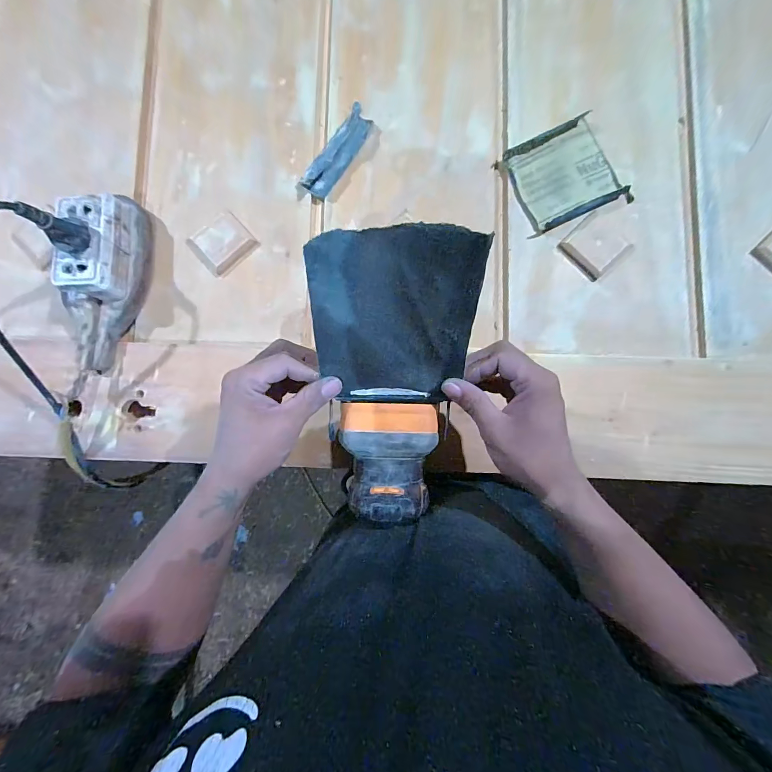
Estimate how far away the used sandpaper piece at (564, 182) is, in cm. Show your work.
Endpoints: (530, 236), (630, 188)
Actual span ≈ 12.8 cm
Span in pixels = √((630 − 530)² + (236 − 188)²) = 111 px
Focal length ≈ 360 px
Distance = focal length × actual span / span in pixels = 360 × 12.8 / 111 = 41.5 cm
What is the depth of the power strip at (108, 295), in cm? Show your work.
Endpoints: (108, 194), (96, 374)
Actual span ≈ 20.3 cm
Span in pixels = √((108 − 96)² + (374 − 194)²) = 180 px
Distance = focal length × actual span / span in pixels = 360 × 20.3 / 180 = 40.6 cm
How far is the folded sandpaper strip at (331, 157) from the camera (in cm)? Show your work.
Endpoints: (360, 104), (299, 188)
Actual span ≈ 12.2 cm
Span in pixels = √((360 − 299)² + (188 − 104)²) = 104 px
Distance = focal length × actual span / span in pixels = 360 × 12.2 / 104 = 42.2 cm
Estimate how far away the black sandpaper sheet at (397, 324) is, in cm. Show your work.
Endpoints: (303, 255), (488, 255)
Actual span ≈ 13.1 cm
Span in pixels = 488 − 303 = 185 px
Distance = focal length × actual span / span in pixels = 360 × 13.1 / 185 = 25.5 cm
